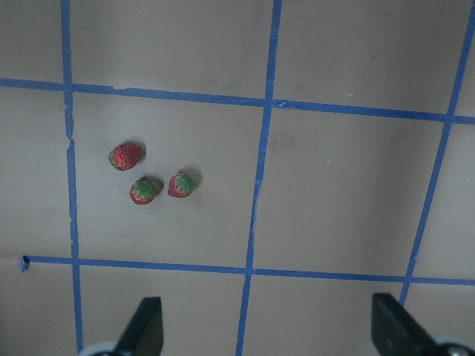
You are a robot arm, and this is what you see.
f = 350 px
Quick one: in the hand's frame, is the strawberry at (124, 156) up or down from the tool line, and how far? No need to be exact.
up: 59mm

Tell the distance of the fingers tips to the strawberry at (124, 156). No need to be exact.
~304mm

